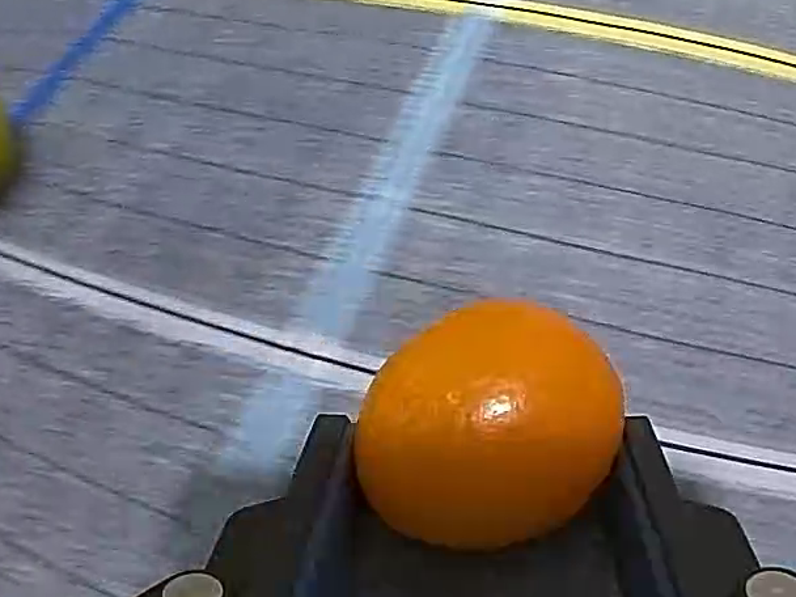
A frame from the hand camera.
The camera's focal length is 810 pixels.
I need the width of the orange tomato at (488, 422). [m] 0.038
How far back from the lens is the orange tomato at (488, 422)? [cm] 9.9
